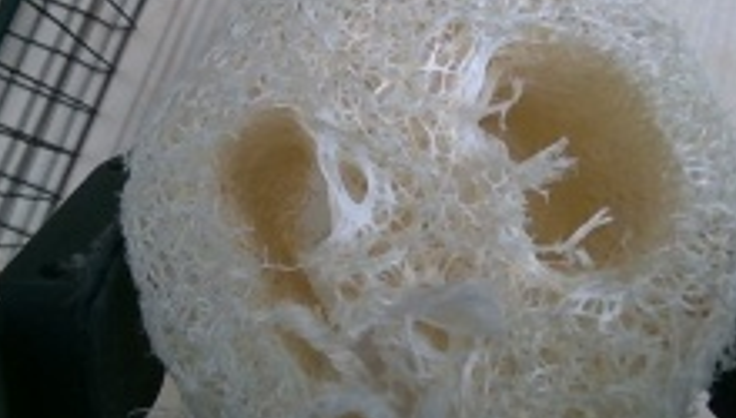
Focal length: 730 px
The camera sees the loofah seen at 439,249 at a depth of 6.4 centimetres.
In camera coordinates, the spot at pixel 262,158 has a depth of 6.7 centimetres.
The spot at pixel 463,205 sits 6.4 centimetres from the camera.
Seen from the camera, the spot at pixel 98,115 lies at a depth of 20.5 centimetres.
